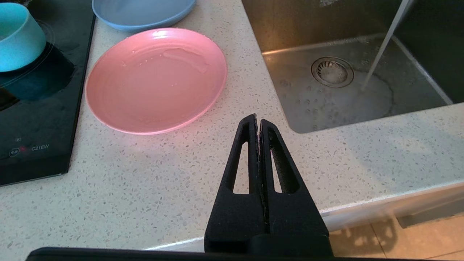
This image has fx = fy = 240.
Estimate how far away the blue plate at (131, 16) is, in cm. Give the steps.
Real span: about 15.6 cm
Endpoints: (96, 16), (185, 16)
Span in the image = 185 - 96 = 89 px
Depth = focal length * real span / span in the image = 240 * 15.6 / 89 = 42.1 cm
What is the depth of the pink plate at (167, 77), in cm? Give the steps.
Real span: about 20.2 cm
Endpoints: (88, 104), (224, 58)
Span in the image = sqrt((224 - 88)^2 + (104 - 58)^2) = 144 px
Depth = focal length * real span / span in the image = 240 * 20.2 / 144 = 33.7 cm
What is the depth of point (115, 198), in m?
0.27
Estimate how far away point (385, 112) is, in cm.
58.6
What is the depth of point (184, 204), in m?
0.27
